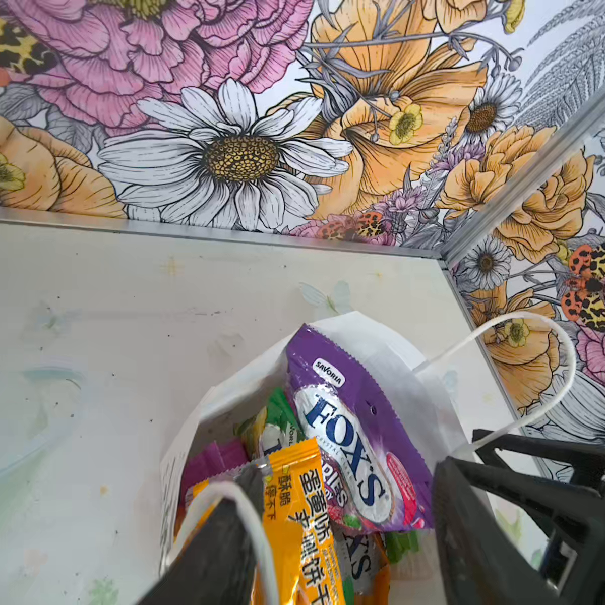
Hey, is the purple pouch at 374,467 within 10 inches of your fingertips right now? Yes
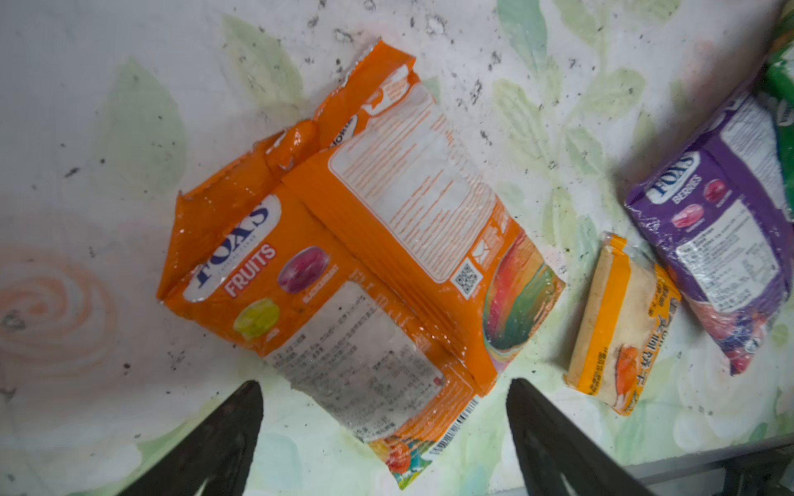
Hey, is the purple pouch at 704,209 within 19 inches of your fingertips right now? Yes
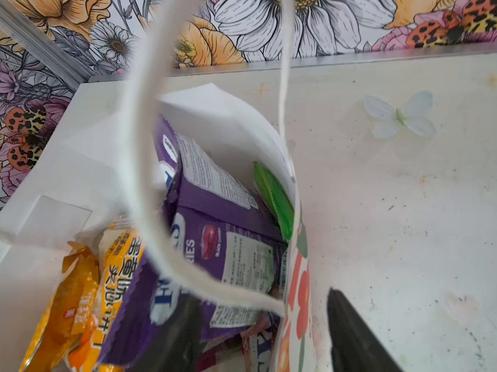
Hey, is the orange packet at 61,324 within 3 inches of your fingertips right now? No
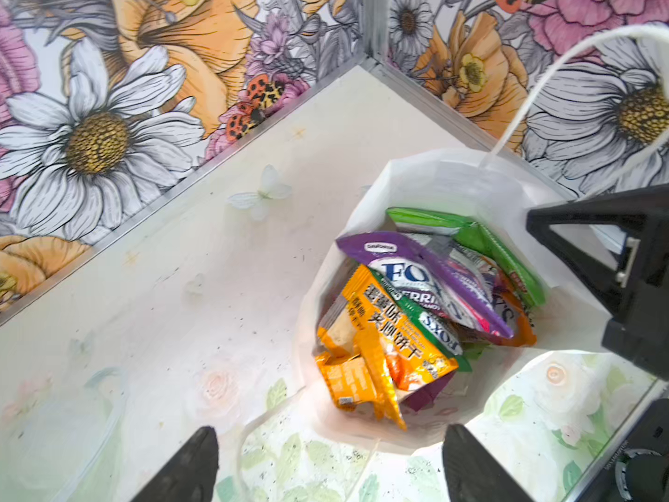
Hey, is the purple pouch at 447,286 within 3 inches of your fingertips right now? No
